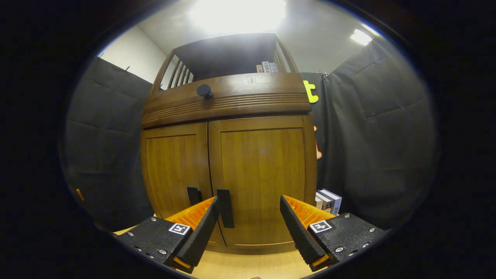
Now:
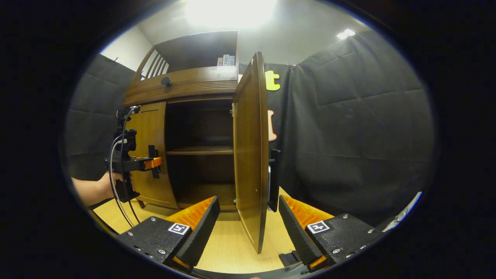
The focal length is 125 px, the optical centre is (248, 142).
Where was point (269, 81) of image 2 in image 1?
[308, 92]
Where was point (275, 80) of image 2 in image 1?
[312, 90]
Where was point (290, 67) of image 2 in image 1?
[322, 75]
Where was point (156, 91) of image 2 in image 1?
[187, 106]
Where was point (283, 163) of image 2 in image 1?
[328, 181]
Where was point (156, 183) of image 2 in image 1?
hidden
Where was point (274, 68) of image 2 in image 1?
[307, 77]
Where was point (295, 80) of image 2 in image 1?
[334, 90]
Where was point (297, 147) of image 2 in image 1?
[346, 164]
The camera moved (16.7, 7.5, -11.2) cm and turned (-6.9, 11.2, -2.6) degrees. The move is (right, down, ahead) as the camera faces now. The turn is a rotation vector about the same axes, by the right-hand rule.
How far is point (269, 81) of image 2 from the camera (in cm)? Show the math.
Same point in image 1: (308, 92)
Lens distortion: too large to triangulate
Depth by eye ≈ 119.1 cm
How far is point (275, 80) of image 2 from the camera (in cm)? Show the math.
Same point in image 1: (312, 90)
Lens distortion: too large to triangulate
Depth by eye ≈ 118.6 cm
